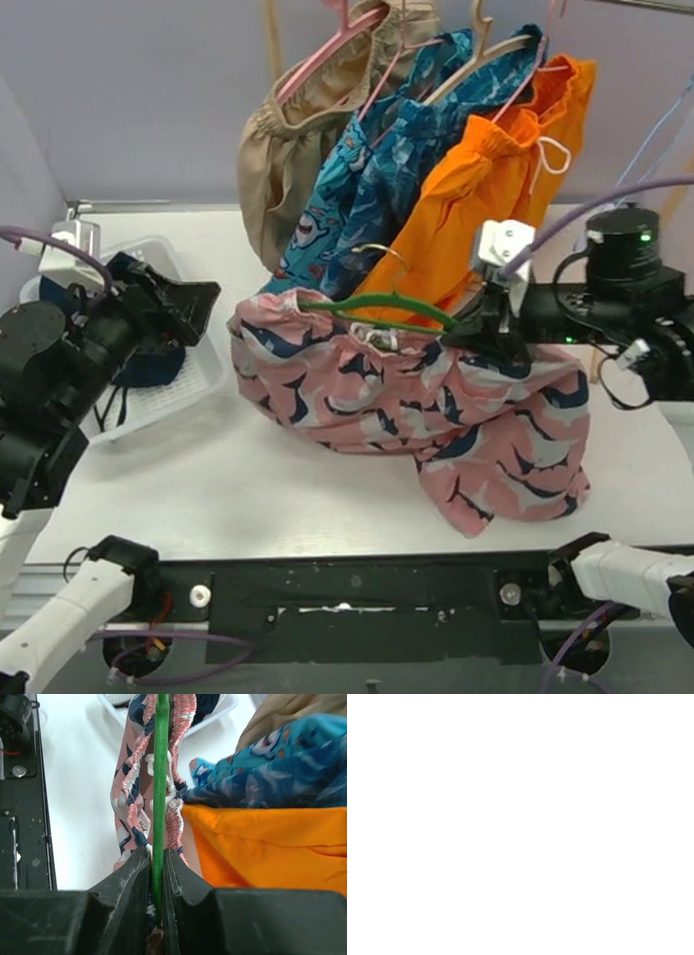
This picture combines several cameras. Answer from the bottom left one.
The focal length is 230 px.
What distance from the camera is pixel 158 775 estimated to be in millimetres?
112

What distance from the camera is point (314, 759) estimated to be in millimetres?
284

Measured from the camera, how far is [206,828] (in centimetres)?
46.7

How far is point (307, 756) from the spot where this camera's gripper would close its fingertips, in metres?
0.24

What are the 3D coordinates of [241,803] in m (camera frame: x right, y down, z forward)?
(0.120, -0.037, 0.425)

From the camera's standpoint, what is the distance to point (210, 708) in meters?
0.65

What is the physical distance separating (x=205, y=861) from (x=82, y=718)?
0.51 metres

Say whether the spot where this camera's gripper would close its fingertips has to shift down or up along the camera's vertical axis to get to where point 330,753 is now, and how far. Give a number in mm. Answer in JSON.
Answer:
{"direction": "up", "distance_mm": 97}

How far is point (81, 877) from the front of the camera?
0.51 metres

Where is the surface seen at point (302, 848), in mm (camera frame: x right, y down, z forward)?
(170, 31, 319)

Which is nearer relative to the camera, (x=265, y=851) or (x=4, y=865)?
(x=265, y=851)

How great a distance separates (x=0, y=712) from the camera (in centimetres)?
42.8

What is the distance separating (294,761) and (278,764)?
0.02 meters

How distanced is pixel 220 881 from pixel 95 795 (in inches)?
14.75

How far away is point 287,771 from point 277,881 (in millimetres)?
178

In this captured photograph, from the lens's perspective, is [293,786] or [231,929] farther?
[293,786]

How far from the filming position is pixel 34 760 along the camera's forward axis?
55.0 centimetres

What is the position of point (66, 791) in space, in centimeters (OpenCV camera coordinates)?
(-26.4, -8.2, 55.9)

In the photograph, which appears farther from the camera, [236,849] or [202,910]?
[236,849]

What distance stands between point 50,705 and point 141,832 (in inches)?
25.85

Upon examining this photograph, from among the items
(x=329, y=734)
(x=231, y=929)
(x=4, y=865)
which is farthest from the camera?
(x=4, y=865)

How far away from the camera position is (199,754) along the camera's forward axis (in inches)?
27.50

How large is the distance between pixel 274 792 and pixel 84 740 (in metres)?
0.51

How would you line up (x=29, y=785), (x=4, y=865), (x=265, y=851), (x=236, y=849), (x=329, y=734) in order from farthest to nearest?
1. (x=29, y=785)
2. (x=4, y=865)
3. (x=236, y=849)
4. (x=265, y=851)
5. (x=329, y=734)

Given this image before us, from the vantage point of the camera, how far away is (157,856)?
115 millimetres

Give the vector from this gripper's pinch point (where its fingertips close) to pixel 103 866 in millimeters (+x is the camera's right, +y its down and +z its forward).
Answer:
(-150, 79, 379)

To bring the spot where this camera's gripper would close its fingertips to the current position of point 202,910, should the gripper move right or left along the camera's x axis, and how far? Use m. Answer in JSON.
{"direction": "right", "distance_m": 0.017}
